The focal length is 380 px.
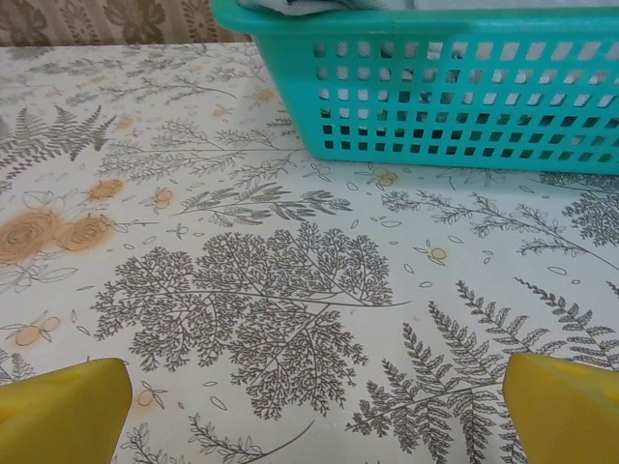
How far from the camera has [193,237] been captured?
8.78 inches

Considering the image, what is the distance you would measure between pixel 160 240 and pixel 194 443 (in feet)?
0.382

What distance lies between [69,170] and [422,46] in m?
0.254

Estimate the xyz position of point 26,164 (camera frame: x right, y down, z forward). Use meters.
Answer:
(-0.217, -0.051, 0.283)

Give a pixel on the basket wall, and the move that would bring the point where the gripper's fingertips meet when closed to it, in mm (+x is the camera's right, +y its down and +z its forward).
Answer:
[464, 107], offset (78, -100, 101)

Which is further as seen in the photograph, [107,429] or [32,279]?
[32,279]

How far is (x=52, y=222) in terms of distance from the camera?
0.786 ft

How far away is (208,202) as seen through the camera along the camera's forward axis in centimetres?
24.1

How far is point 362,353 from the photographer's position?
171mm

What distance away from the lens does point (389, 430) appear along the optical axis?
150mm

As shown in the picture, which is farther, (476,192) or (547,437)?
(476,192)

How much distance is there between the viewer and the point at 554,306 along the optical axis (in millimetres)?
178

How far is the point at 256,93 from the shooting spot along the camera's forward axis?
326 mm

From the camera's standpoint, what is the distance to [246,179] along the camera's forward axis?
253mm

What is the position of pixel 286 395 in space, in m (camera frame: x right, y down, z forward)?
(-0.011, 0.070, 0.161)

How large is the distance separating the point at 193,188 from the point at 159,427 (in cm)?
14.6

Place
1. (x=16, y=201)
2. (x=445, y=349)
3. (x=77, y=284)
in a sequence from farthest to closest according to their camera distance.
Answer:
1. (x=16, y=201)
2. (x=77, y=284)
3. (x=445, y=349)

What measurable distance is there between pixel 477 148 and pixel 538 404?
0.169 meters
